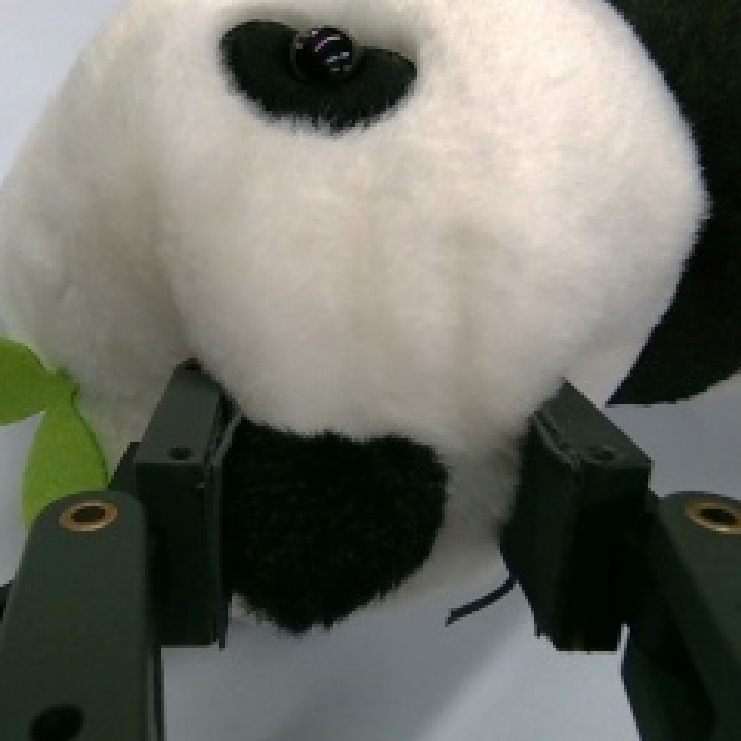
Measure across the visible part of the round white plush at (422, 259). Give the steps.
Actual size ≈ 9.5 cm
Endpoints: (58, 98), (634, 353)
Size in the image = √((634 − 58)² + (353 − 98)²) = 630 px
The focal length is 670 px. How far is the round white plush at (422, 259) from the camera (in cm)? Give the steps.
Distance from the camera = focal length × actual size ÷ size in the image = 670 × 9.5 ÷ 630 = 10.1 cm
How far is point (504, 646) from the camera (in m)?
0.16
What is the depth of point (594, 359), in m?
0.10
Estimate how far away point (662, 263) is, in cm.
10.7
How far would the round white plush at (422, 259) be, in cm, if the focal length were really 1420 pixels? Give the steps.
Distance from the camera = focal length × actual size ÷ size in the image = 1420 × 9.5 ÷ 630 = 21.4 cm
